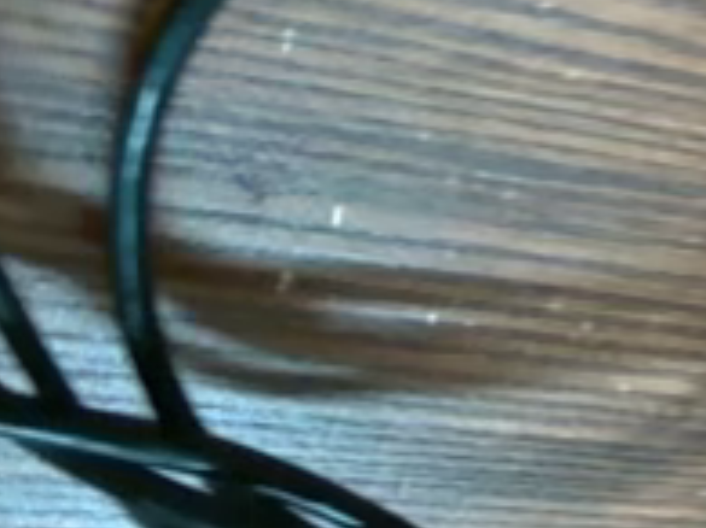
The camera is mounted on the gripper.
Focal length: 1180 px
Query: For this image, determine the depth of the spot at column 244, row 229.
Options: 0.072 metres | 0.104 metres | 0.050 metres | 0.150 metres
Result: 0.150 metres
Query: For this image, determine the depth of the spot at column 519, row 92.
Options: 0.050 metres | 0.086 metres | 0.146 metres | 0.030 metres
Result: 0.146 metres
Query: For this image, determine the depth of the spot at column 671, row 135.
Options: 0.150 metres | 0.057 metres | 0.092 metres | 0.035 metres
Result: 0.150 metres
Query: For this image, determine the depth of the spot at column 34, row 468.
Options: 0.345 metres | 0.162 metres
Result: 0.162 metres
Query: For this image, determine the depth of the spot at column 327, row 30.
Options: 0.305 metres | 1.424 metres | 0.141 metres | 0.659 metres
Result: 0.141 metres
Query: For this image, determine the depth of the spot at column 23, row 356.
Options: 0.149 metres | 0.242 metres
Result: 0.149 metres
